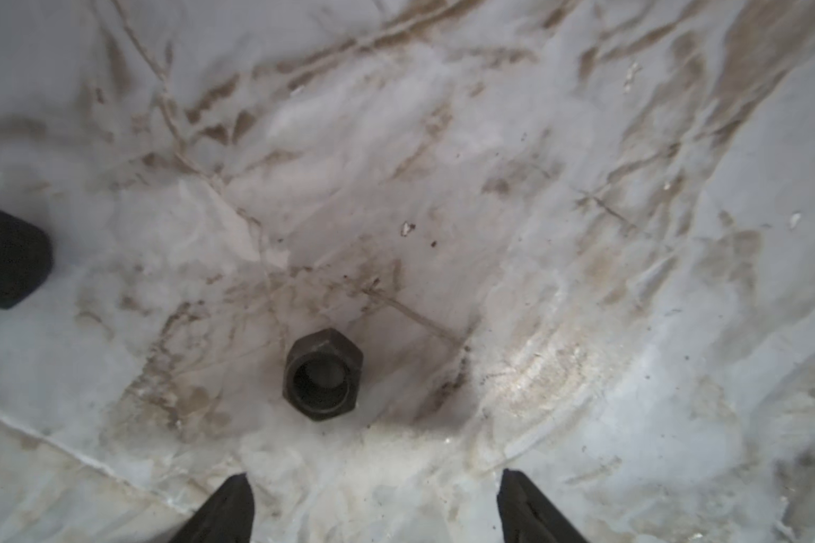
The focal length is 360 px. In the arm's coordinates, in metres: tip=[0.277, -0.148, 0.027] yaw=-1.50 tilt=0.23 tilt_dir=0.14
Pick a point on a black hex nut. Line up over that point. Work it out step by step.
Black hex nut: pixel (305, 390)
Going straight down, the gripper lands at: (376, 446)
Error right in the image ≈ -0.020 m
Error up in the image ≈ 0.023 m
Image right, in the arm's axes = (cos(yaw), sin(yaw)) = (cos(-1.50), sin(-1.50)) = (0.071, -0.997)
Image up, in the arm's axes = (-sin(yaw), cos(yaw)) = (0.997, 0.071)
Move = error right × image right + error up × image up = -0.020 × (0.071, -0.997) + 0.023 × (0.997, 0.071) = (0.022, 0.022) m
Goal = tip + move = (0.277, -0.148) + (0.022, 0.022) = (0.299, -0.126) m
Distance to move = √(0.022² + 0.022²) = 0.031 m
Lined up before moving (within 0.02 m)? 0.031 ≥ 0.02, so no
